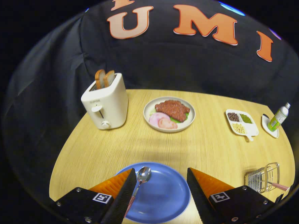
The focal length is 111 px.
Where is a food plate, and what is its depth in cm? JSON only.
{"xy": [169, 114], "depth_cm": 42.5}
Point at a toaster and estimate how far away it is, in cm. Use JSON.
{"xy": [106, 102], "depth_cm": 29.8}
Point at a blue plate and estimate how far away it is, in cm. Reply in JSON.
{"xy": [162, 197], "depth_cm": 22.3}
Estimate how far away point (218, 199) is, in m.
0.057
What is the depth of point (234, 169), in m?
0.267
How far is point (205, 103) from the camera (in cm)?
52.5
